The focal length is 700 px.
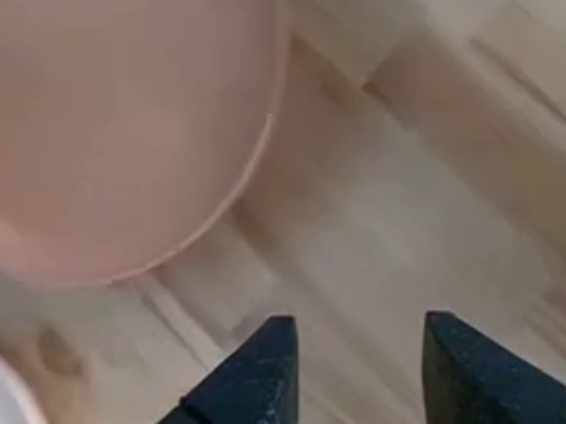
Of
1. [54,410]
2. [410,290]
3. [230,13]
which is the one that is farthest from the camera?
[54,410]

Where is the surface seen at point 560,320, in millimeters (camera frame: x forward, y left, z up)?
(284, -115, -45)

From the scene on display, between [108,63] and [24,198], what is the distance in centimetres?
7.0

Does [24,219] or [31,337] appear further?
[31,337]

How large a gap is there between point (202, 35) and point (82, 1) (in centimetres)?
5.9

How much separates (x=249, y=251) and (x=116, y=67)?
0.331 ft

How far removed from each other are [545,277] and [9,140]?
0.24m

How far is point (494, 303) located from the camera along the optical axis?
29.2cm

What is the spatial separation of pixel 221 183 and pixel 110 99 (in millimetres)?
64

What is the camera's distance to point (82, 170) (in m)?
0.30

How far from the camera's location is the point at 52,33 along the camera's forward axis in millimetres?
303

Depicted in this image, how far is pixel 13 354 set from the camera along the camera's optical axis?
0.36m

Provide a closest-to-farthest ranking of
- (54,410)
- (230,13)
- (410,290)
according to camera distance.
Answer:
(230,13) → (410,290) → (54,410)

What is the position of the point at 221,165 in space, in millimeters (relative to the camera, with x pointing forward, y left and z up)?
(276, 24, 18)

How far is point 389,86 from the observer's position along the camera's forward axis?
311 millimetres

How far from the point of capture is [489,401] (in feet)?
0.25

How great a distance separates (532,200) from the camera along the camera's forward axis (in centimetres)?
29.0

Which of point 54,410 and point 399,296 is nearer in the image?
point 399,296

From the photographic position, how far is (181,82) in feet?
0.94

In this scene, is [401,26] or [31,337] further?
[31,337]

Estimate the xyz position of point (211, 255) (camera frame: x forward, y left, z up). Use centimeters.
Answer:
(33.1, 3.4, -2.1)

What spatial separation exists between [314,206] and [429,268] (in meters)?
0.06

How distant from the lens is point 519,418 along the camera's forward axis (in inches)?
2.76
